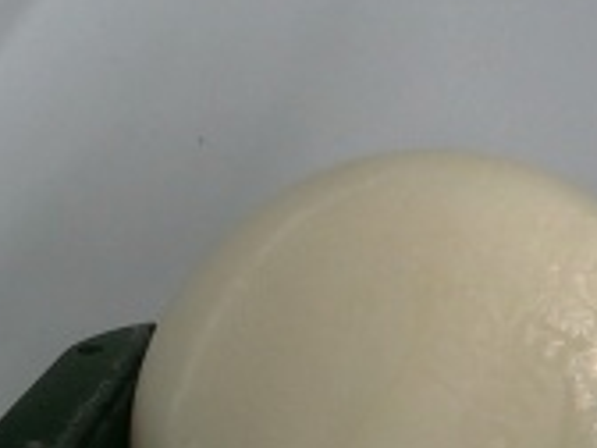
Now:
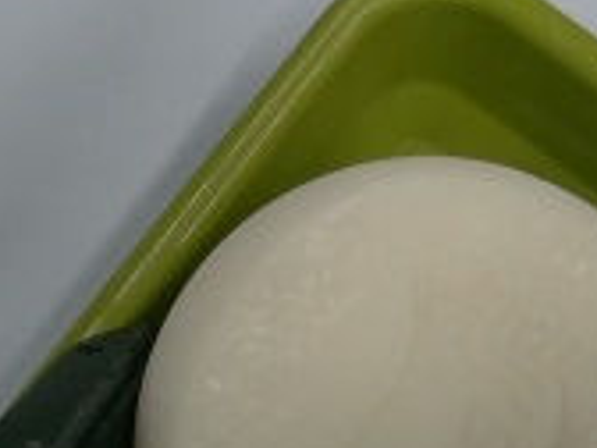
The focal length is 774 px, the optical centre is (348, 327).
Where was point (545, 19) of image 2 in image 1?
out of view
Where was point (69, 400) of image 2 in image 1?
on the gripper
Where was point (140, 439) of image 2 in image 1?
on the gripper
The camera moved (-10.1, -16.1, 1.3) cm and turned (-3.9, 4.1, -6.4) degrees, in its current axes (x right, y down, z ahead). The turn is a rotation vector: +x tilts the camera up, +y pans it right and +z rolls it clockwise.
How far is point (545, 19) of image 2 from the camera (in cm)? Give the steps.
Match in image 1: out of view, so can't triangulate
Estimated depth ~ 11.5 cm
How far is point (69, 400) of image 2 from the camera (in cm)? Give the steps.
Match in image 1: it moves with the camera, so can't triangulate
Estimated depth ~ 7.6 cm
